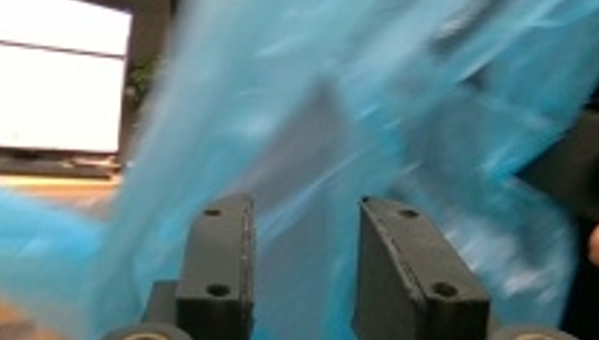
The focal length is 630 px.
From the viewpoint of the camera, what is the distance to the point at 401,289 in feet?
0.270

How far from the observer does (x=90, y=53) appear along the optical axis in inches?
85.60

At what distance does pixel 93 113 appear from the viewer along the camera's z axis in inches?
86.50

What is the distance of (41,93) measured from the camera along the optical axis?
2.076 m

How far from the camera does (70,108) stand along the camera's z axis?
7.022ft

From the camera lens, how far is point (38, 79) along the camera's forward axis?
6.786 feet
